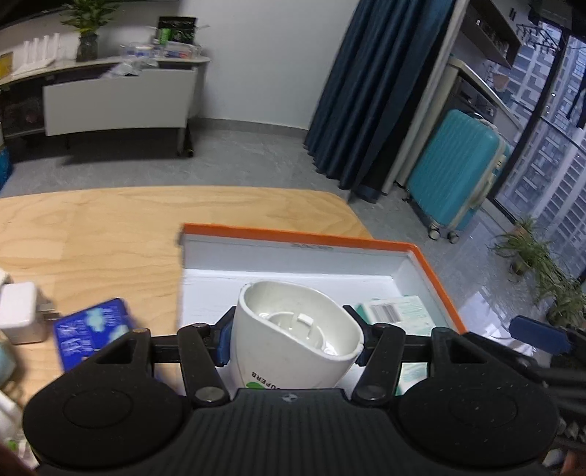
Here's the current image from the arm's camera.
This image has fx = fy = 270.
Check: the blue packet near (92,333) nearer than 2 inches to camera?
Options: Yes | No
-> No
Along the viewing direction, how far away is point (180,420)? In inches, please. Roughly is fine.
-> 2 inches
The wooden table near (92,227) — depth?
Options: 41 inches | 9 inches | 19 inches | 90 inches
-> 9 inches
